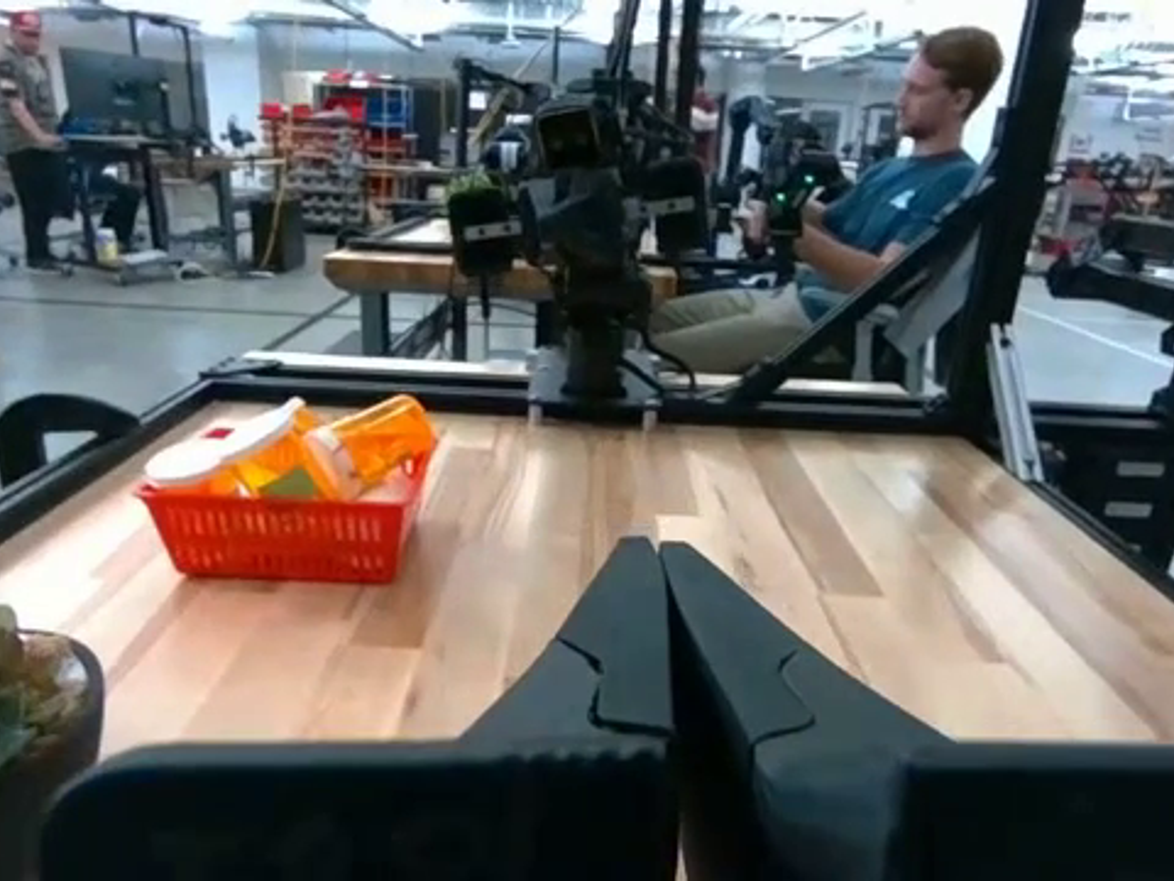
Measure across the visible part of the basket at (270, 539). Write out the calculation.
Actual size ≈ 13.9 cm
Edges: (165, 545), (413, 518)
Apparent size = sqrt((413 - 165)^2 + (545 - 518)^2) = 249 px
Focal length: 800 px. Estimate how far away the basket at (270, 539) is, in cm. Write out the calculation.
Distance = focal length * actual size / apparent size = 800 * 13.9 / 249 = 44.7 cm
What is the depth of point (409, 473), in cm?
50.9
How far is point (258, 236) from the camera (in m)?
5.147
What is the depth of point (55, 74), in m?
4.628
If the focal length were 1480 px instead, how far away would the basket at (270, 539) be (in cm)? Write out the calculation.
Distance = focal length * actual size / apparent size = 1480 * 13.9 / 249 = 82.6 cm
